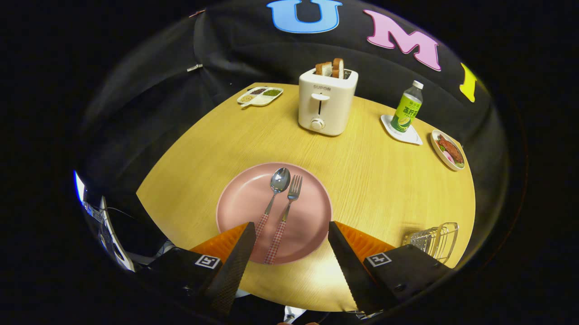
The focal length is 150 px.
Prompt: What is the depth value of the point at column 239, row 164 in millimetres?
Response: 323

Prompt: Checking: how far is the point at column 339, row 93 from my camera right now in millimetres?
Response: 261

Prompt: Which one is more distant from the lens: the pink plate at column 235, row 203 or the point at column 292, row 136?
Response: point at column 292, row 136

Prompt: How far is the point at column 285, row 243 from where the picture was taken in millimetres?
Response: 208

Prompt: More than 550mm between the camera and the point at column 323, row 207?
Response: No.

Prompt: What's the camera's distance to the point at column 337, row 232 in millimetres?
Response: 120

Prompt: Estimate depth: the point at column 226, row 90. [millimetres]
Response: 828

